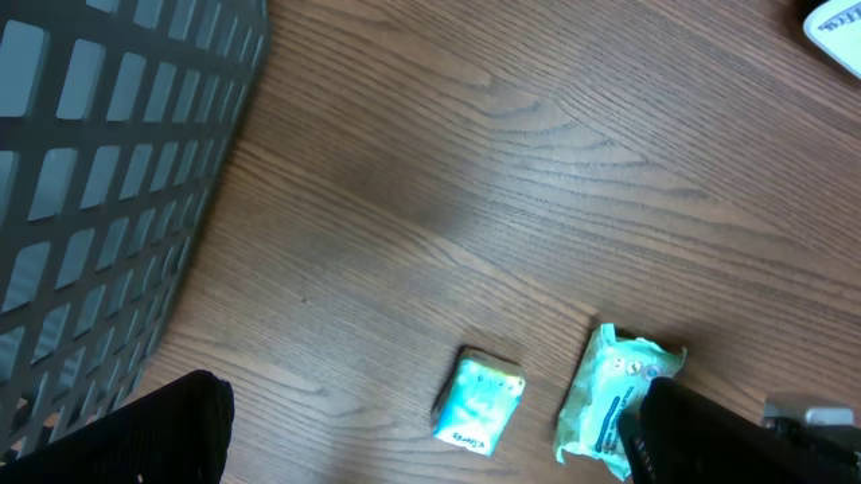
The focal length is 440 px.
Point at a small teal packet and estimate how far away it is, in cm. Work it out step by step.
Location: (623, 363)
Edges: (592, 458), (641, 339)
Apparent size = sqrt((641 - 592)^2 + (458 - 339)^2) = 129 px
Physical size ≈ 10.2 cm
Distance from the camera = focal length * physical size / apparent size = 440 * 10.2 / 129 = 34.8 cm
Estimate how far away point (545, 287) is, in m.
0.35
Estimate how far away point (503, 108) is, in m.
0.32
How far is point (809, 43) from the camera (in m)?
0.30
